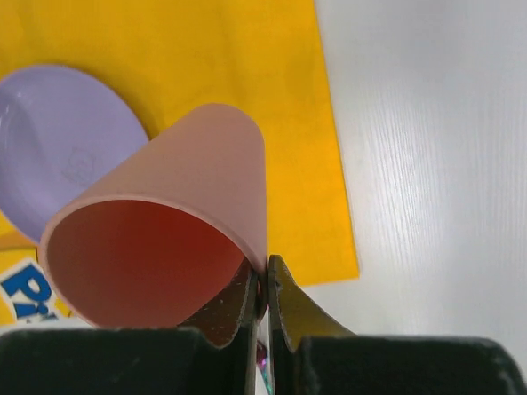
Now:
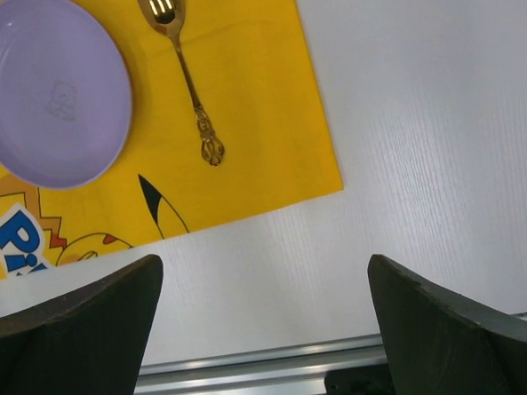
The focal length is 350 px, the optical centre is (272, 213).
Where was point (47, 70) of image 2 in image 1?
[64, 136]
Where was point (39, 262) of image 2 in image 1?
[50, 312]
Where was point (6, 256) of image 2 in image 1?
[15, 304]
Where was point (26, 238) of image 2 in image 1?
[37, 289]
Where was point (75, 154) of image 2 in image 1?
hidden
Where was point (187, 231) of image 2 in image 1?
hidden
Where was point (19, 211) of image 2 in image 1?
[30, 264]
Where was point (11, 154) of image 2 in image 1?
[25, 216]
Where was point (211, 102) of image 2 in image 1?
hidden
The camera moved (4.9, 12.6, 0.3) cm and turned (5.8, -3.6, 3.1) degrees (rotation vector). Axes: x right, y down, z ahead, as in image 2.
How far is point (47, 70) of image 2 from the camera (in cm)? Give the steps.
Match in image 1: (64, 136)
Lens distortion: small
With the camera's turn undone = (64, 136) rotated by (-5.8, 3.6, -3.1) degrees = (93, 185)
Parallax in y = 185 - 70 = 115 px
Pixels from centre = 185 - 213 = -28 px
Depth = (focal length · move down - pixels from centre · move ahead) / parallax = (350 · 12.6 - (-28) · 0.3) / 115 = (4410 - (-8.4)) / 115 = 4418.4 / 115 = 38.4 cm
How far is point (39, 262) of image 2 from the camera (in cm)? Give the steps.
Match in image 1: (50, 312)
Lens distortion: small
With the camera's turn undone = (50, 312) rotated by (-5.8, 3.6, -3.1) degrees = (79, 358)
Parallax in y = 358 - 262 = 96 px
Pixels from centre = 358 - 213 = 145 px
Depth = (focal length · move down - pixels from centre · move ahead) / parallax = (350 · 12.6 - 145 · 0.3) / 96 = (4410 - 43.5) / 96 = 4366.5 / 96 = 45.5 cm
